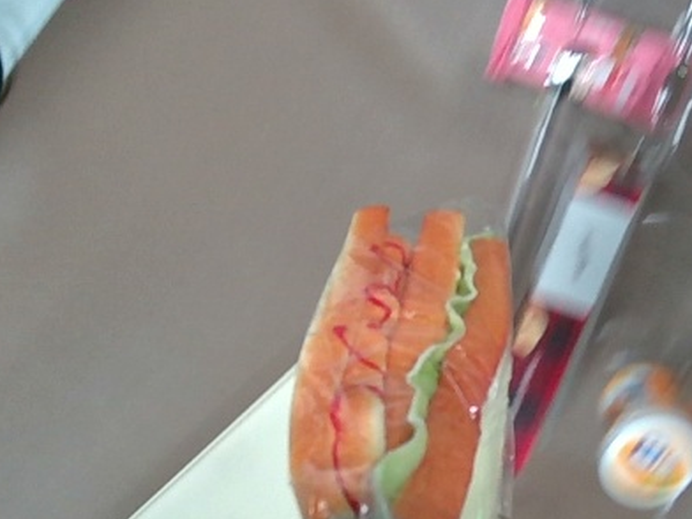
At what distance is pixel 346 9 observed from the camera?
0.54 meters

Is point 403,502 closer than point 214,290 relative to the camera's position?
Yes

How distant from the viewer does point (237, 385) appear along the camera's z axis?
67.6 centimetres

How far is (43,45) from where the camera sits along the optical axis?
641 mm

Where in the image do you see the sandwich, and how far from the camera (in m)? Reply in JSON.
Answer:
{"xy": [399, 380], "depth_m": 0.143}

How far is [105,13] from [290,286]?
11.05 inches

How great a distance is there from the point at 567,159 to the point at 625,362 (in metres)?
0.18

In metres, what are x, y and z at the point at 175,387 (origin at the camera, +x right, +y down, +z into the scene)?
(-0.167, 0.127, 0.701)

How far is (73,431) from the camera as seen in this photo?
761 mm

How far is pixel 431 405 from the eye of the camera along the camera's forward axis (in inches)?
5.57

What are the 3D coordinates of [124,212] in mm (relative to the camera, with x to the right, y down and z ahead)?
(-202, -43, 663)

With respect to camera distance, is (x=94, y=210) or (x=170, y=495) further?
(x=170, y=495)

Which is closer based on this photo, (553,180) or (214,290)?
(553,180)

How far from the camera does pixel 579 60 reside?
0.44 metres

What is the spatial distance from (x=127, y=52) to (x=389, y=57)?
0.23 m

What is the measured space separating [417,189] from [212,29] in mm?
215

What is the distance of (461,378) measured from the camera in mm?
149

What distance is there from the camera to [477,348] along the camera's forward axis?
0.513 ft
